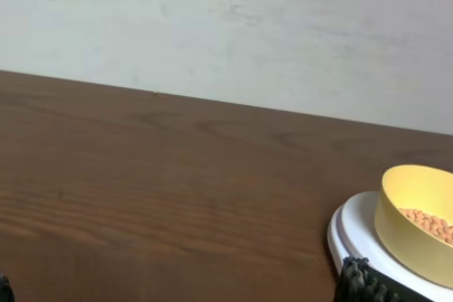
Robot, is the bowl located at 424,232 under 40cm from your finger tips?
yes
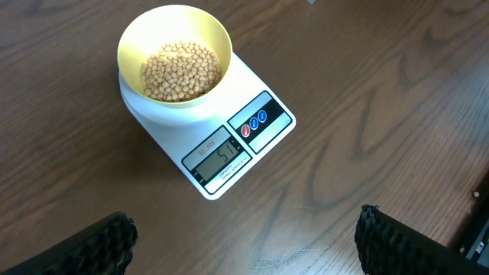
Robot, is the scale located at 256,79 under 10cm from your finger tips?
no
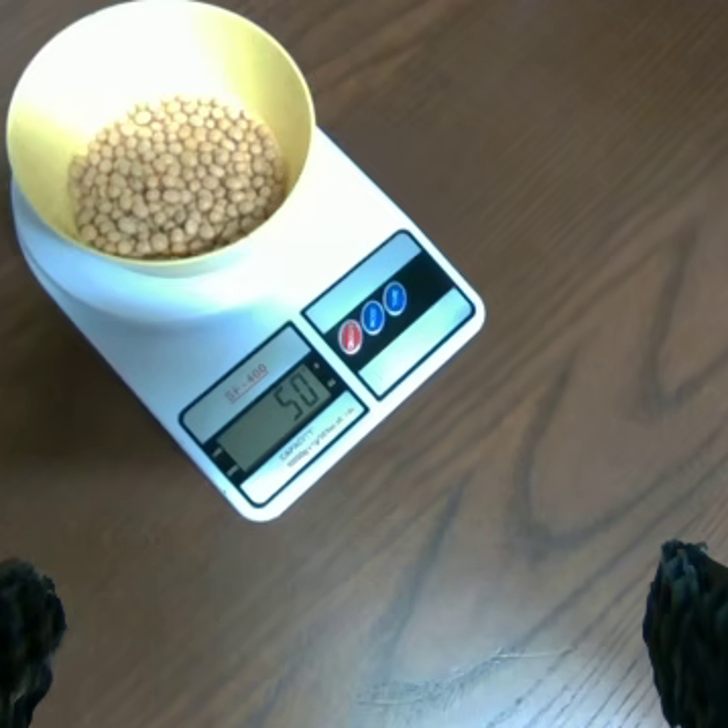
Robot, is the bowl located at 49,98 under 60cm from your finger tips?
yes
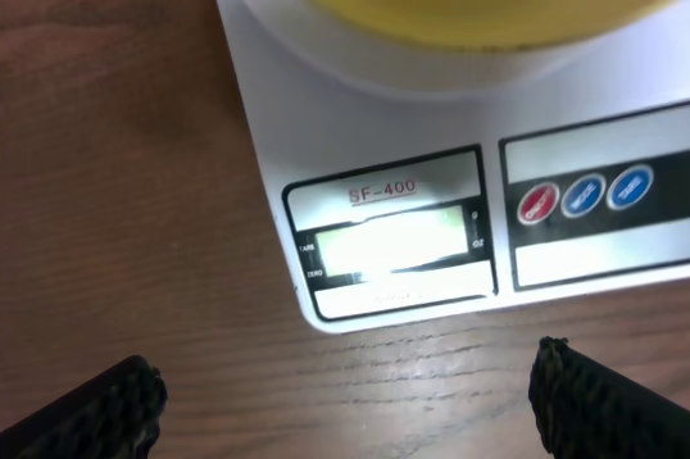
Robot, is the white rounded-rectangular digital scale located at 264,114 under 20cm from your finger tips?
yes
